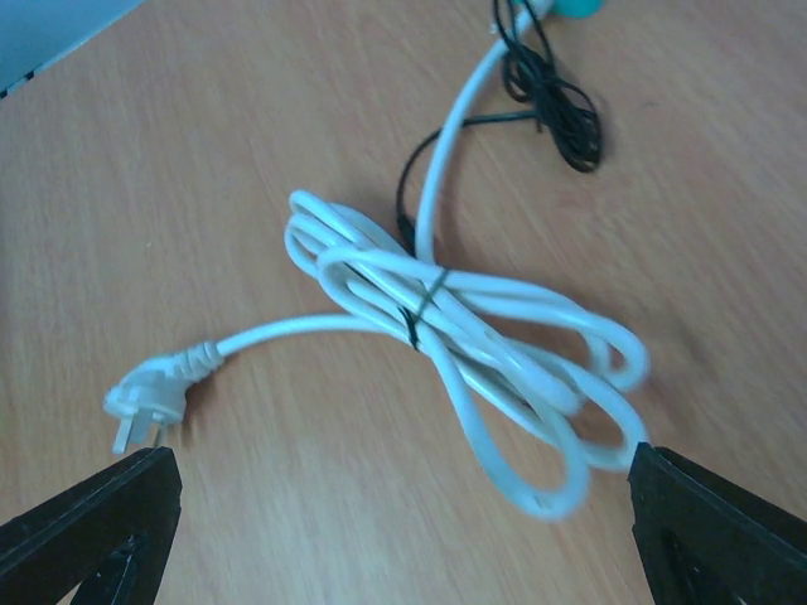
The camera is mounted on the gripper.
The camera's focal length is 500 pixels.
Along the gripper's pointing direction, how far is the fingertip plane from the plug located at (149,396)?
4.3 inches
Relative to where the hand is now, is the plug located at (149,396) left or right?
left
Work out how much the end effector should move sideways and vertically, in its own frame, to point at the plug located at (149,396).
4.5 inches to the left; 2.5 inches down
